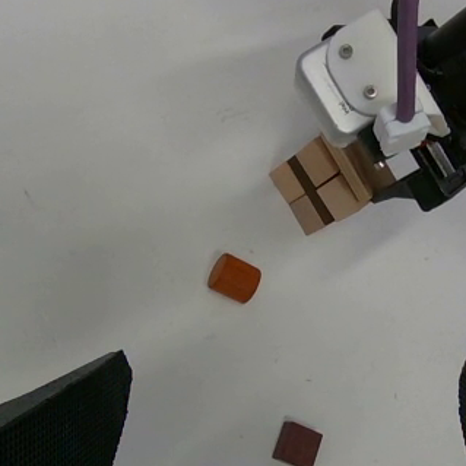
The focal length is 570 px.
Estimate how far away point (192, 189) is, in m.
0.44
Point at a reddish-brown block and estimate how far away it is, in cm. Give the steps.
Position in the image: (297, 443)
Edge pixels: (290, 465), (305, 426)
Apparent span = √((305 - 290)² + (465 - 426)²) = 42 px
Real span ≈ 3.1 cm
Distance = focal length × real span / apparent span = 570 × 3.1 / 42 = 42.1 cm
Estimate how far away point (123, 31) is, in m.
0.43
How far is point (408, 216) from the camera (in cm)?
54.8
